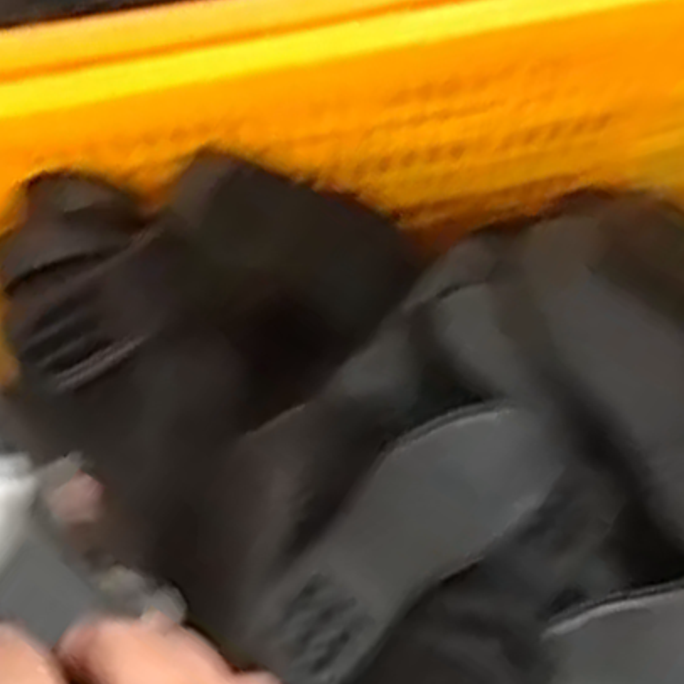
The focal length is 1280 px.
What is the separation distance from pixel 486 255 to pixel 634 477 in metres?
0.17

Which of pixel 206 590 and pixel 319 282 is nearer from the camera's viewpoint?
pixel 206 590

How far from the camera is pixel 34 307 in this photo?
69.0cm

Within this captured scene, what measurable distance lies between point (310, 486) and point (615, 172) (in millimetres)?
350

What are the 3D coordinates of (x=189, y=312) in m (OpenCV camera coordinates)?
(-0.091, -0.017, 0.756)

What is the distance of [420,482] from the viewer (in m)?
0.74

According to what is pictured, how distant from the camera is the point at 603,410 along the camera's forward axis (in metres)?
0.80

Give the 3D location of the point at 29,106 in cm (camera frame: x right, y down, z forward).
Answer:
(-16.1, -12.1, 65.3)

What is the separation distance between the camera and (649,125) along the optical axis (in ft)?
2.75

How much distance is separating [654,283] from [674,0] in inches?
7.45

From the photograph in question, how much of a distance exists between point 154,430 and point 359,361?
0.14 metres

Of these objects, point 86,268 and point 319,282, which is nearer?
point 86,268

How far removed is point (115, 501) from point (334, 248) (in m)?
0.21

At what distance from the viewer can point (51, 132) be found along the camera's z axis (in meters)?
0.67

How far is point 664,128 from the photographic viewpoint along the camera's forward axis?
2.789 ft

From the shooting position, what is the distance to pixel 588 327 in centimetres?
80.6

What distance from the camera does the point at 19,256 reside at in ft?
2.25

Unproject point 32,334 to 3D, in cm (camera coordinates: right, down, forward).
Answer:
(-16.9, -0.4, 69.1)

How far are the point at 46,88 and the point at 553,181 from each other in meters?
0.38

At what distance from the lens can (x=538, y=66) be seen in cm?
73.1
